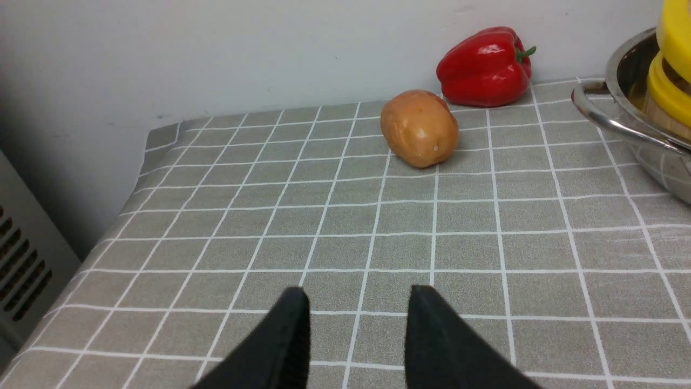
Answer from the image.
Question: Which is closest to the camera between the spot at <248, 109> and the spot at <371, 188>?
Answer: the spot at <371, 188>

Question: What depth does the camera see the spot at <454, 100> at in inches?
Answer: 20.1 in

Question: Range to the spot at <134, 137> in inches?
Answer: 26.1 in

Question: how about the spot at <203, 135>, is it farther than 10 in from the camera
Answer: yes

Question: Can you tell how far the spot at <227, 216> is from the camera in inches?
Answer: 17.1 in

